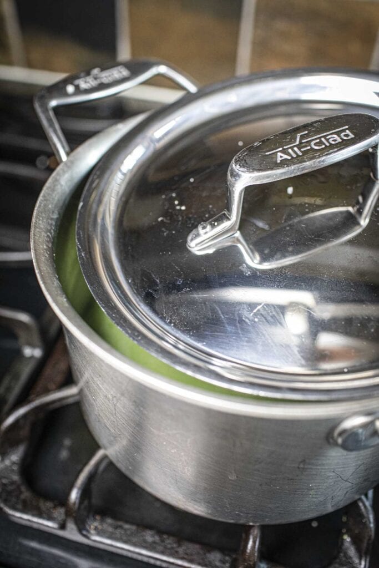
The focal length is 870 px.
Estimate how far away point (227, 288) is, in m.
0.453
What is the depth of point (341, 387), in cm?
42.2
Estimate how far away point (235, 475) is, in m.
0.454
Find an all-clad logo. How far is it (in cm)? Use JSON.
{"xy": [311, 143], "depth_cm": 45.1}
